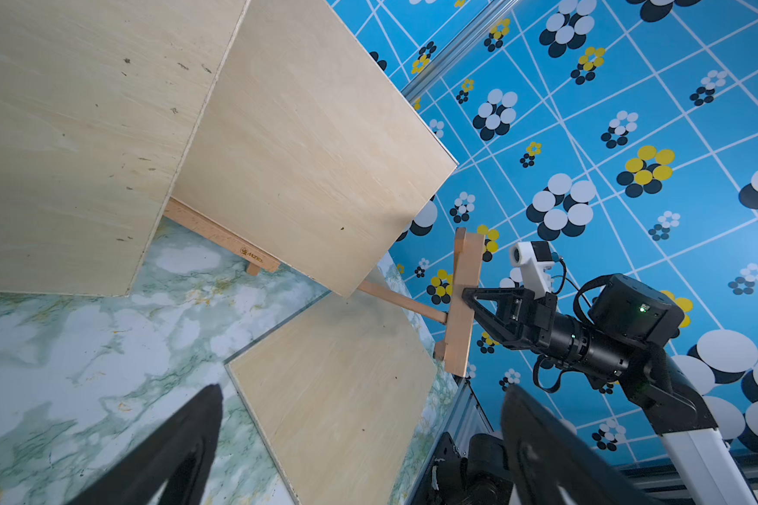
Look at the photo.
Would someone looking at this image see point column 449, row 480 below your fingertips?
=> Yes.
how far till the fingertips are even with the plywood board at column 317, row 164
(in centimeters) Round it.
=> Still 34 cm.
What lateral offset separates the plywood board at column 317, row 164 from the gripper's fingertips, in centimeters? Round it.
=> 5 cm to the left.
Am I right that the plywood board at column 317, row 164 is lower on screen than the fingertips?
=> No.
